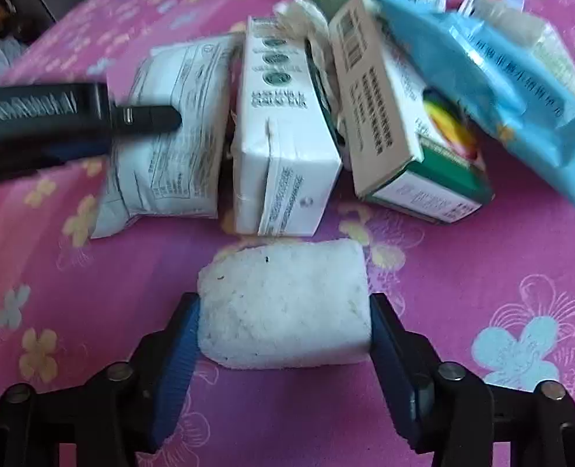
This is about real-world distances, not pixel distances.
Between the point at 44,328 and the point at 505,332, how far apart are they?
232 millimetres

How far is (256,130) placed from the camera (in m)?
0.121

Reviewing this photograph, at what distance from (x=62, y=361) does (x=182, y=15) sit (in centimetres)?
41.3

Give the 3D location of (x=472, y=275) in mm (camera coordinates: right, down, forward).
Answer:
(71, 17, 126)

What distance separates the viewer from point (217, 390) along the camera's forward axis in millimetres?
131

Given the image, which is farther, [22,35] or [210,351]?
[22,35]

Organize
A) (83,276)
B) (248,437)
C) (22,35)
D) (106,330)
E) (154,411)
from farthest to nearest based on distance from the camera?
(22,35) → (83,276) → (106,330) → (248,437) → (154,411)

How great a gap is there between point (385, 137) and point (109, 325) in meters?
0.152

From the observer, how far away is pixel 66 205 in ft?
0.752

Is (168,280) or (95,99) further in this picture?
(168,280)

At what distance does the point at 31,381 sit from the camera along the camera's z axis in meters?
0.156

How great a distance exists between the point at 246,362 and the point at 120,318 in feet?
0.277

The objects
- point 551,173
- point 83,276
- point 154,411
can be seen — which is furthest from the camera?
point 83,276

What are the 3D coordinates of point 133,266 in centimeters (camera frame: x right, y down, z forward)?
(-8.1, 1.8, 17.7)

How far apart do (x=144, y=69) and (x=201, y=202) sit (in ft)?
0.314

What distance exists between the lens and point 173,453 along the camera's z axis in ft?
0.394

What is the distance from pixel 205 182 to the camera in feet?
0.530

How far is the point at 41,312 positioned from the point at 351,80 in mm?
214

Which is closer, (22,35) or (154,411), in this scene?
(154,411)

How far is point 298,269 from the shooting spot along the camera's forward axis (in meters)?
0.111

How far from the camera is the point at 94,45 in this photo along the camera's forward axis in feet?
1.497

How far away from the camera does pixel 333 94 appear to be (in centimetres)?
13.9

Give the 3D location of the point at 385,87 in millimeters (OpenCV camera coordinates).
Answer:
(34, -50, 114)
